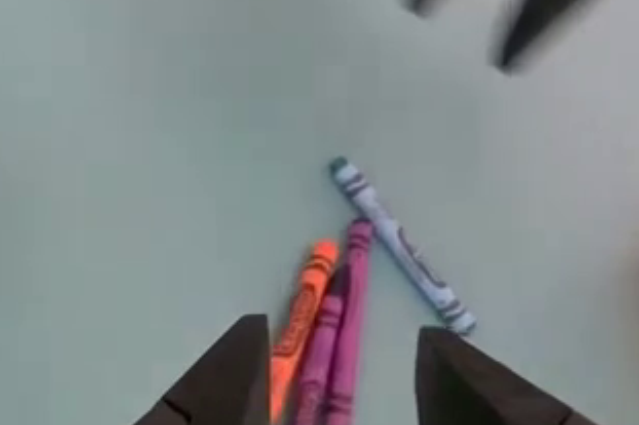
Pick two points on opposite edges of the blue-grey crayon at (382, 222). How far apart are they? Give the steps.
True size ≈ 8.3 cm
Edge pixels: (334, 160), (468, 331)
Size in the image = sqrt((468 - 334)^2 + (331 - 160)^2) = 217 px
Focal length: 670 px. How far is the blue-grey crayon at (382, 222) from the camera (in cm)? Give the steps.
Depth = focal length * true size / size in the image = 670 * 8.3 / 217 = 25.6 cm
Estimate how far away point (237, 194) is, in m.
0.234
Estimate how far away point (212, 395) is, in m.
0.079
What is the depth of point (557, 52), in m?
0.380
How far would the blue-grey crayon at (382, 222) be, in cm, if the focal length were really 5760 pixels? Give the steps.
Depth = focal length * true size / size in the image = 5760 * 8.3 / 217 = 220.3 cm
